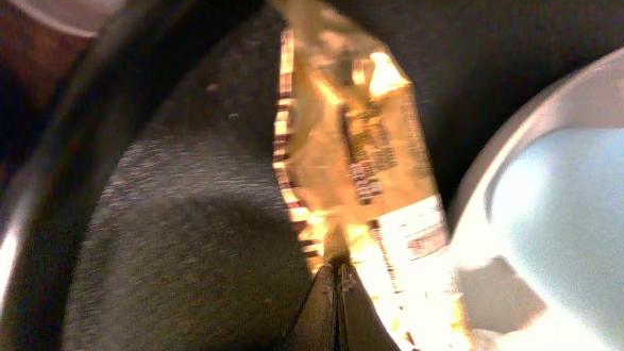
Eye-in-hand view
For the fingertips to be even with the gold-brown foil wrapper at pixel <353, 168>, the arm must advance 13 mm.
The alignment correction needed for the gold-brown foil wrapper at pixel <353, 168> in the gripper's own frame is 4 mm right and 29 mm up.
